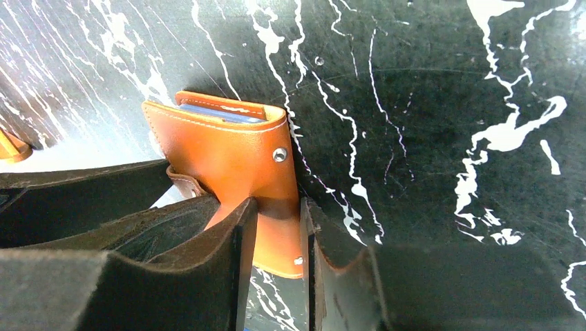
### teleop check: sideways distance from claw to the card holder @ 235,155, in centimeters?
Left by 1.8cm.

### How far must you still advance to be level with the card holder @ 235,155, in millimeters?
7mm.

